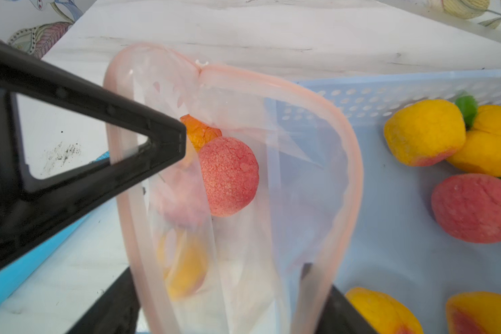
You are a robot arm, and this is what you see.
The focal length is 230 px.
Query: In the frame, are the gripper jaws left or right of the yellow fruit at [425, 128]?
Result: Left.
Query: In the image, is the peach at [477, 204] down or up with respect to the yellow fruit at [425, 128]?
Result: Down.
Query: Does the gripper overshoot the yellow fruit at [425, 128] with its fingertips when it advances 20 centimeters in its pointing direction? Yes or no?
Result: Yes.
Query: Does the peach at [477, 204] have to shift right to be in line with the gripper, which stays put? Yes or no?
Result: No.
